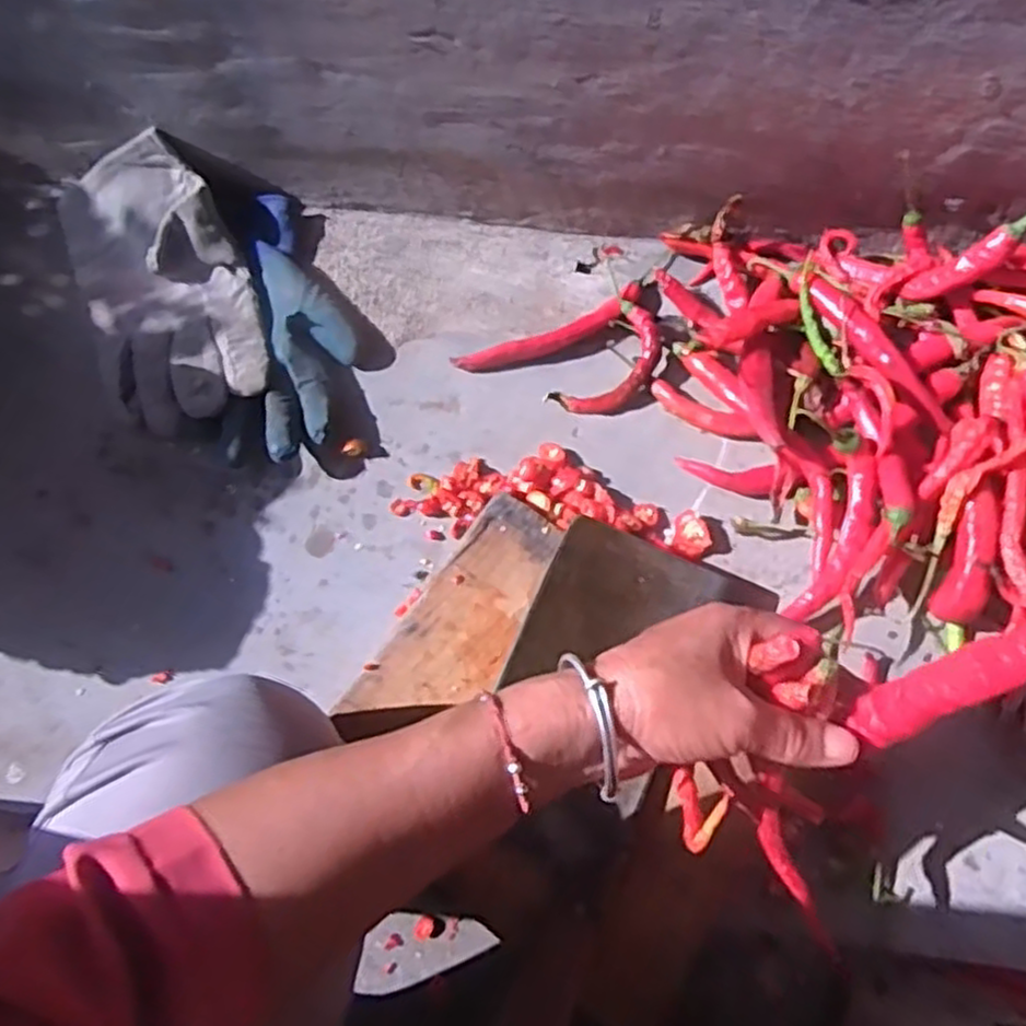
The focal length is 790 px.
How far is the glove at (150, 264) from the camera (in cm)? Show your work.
Edge pixels: (121, 144), (208, 431)
Physical size ≈ 22.0 cm
Size in pixels = √((208 - 121)² + (431 - 144)²) = 300 px
Distance = focal length × physical size / size in pixels = 790 × 22.0 / 300 = 57.9 cm
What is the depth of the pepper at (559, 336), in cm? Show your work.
Edge pixels: (456, 368), (642, 288)
Physical size ≈ 14.7 cm
Size in pixels = √((642 - 456)² + (368 - 288)²) = 202 px
Distance = focal length × physical size / size in pixels = 790 × 14.7 / 202 = 57.5 cm
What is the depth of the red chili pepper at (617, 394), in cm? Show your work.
Edge pixels: (651, 312), (570, 413)
Physical size ≈ 9.2 cm
Size in pixels = √((651 - 570)² + (413 - 312)²) = 129 px
Distance = focal length × physical size / size in pixels = 790 × 9.2 / 129 = 56.3 cm
